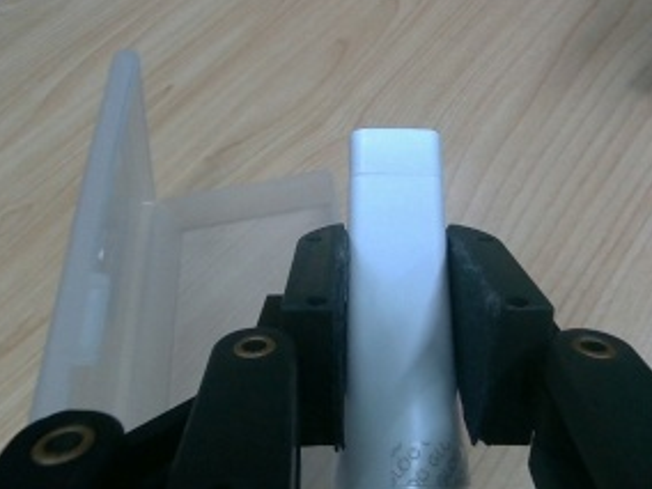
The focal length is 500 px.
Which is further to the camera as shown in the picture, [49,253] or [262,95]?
[262,95]

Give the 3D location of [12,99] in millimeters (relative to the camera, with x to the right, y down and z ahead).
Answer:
(-174, -81, 284)

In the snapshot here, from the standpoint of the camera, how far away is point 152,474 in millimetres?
67

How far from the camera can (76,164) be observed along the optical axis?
0.247 meters

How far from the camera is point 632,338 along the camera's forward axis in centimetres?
15.6

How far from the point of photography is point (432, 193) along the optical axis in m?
0.107

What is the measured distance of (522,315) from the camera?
72 millimetres

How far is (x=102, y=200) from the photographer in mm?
114

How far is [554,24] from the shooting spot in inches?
9.39

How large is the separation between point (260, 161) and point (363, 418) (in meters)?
0.159

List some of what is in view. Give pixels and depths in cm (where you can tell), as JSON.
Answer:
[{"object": "white tube", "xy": [396, 322], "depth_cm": 9.2}, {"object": "clear plastic case", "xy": [127, 276]}]

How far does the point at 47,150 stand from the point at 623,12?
0.960ft

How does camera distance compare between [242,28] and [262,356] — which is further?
[242,28]

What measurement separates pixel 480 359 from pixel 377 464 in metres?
0.025

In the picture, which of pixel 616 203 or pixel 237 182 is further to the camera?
pixel 237 182

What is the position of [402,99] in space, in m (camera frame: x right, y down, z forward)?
(0.036, -0.067, 0.230)

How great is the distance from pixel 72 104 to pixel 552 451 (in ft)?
0.933

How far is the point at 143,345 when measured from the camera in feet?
0.614
